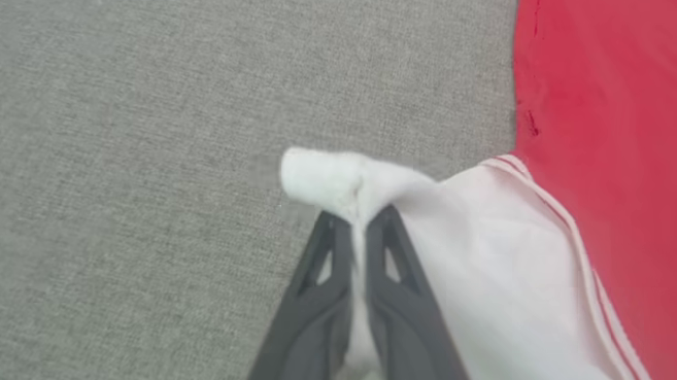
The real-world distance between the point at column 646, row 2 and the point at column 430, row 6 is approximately 15 centimeters.
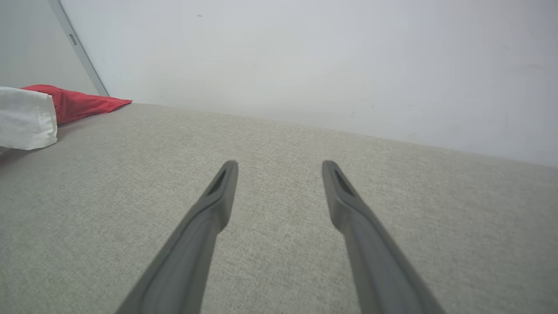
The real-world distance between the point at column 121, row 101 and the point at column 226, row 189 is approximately 57 centimeters.
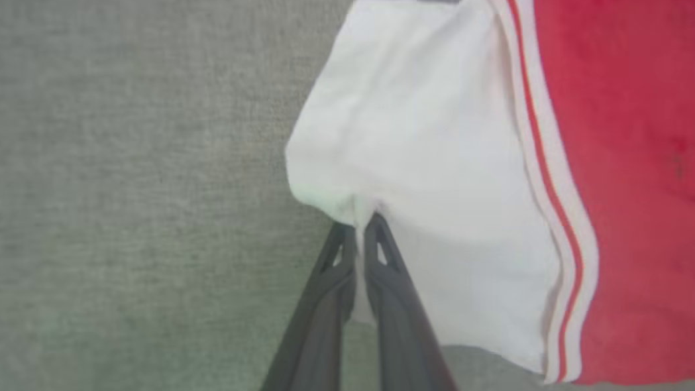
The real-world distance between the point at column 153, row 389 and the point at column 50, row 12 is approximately 13 centimeters.
